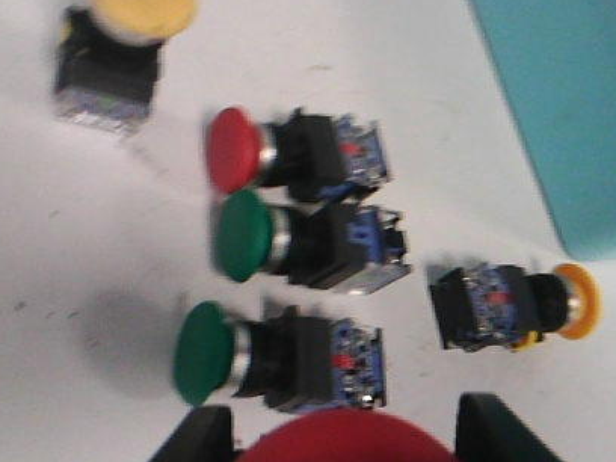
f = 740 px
Tell me the distance from the viewpoint to the point at x=283, y=338.
Answer:
The point at x=283, y=338 lies at roughly 28.2 centimetres from the camera.
Tell me the distance from the viewpoint to the point at x=107, y=157.
Answer:
The point at x=107, y=157 lies at roughly 30.0 centimetres from the camera.
Tell me the distance from the viewpoint to the point at x=267, y=369.
Answer:
The point at x=267, y=369 lies at roughly 27.1 centimetres from the camera.
